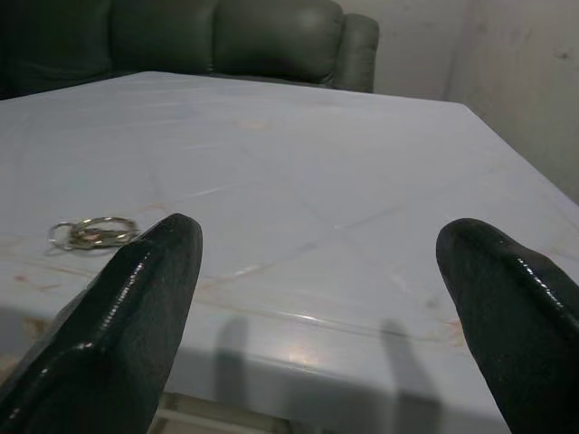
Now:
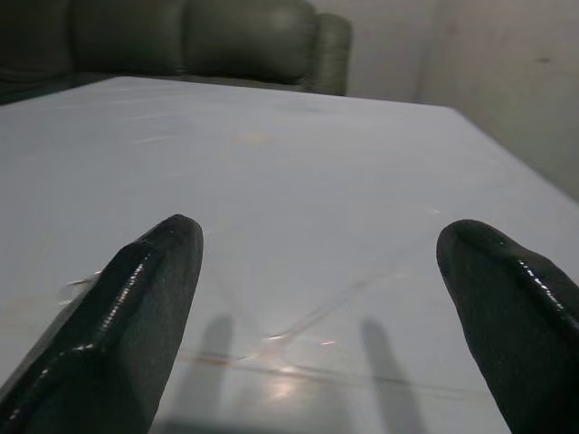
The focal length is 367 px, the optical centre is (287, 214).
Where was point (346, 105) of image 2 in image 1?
[358, 100]
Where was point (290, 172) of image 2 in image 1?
[281, 154]
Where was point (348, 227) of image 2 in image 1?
[320, 200]
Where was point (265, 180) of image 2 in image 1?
[255, 160]
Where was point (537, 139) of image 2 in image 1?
[558, 137]
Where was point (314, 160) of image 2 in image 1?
[307, 145]
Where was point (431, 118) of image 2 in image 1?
[442, 114]
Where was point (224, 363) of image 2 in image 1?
hidden
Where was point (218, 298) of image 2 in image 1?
hidden
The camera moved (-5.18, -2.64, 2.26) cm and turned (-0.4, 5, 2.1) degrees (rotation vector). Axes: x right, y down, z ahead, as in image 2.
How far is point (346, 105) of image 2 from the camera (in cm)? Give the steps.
Match in image 1: (358, 100)
Lens distortion: small
Without the rotation = (358, 100) rotated by (0.4, -5, -2.1) degrees = (321, 97)
Disparity in x = 321 − 346 = -25 px
Pixels from centre = 321 − 287 = 34 px
Depth = (focal length × move right − pixels from centre × move ahead) ÷ disparity = (367 × (-5.18) − 34 × 2.26) ÷ (-25) = (-1901.06 − 76.84) ÷ (-25) = -1977.9 ÷ (-25) = 79.1 cm
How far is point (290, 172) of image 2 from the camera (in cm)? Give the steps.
Match in image 1: (281, 154)
Lens distortion: small
Without the rotation = (281, 154) rotated by (0.4, -5, -2.1) degrees = (247, 152)
Disparity in x = 247 − 290 = -43 px
Pixels from centre = 247 − 287 = -40 px
Depth = (focal length × move right − pixels from centre × move ahead) ÷ disparity = (367 × (-5.18) − (-40) × 2.26) ÷ (-43) = (-1901.06 − (-90.4)) ÷ (-43) = -1810.66 ÷ (-43) = 42.1 cm
